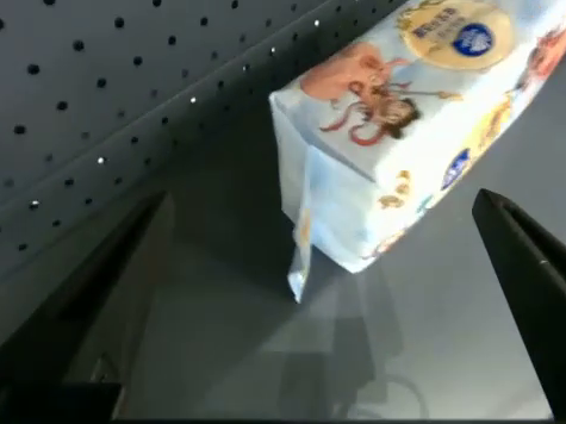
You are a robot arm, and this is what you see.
If I'm looking through this camera, how far away is the point at [153, 325]? I need it in inches.
=> It's 10.1 inches away.
Calculate the distance from the point at [64, 24] to the point at [153, 325]. I need it in inches.
=> I get 7.2 inches.
Depth comparison between the point at [161, 380] and the point at [221, 89]: which is farther?
=> The point at [221, 89] lies farther out.
Could you estimate how far the point at [33, 19] is from the camera? I need it in inches.
=> Around 8.0 inches.
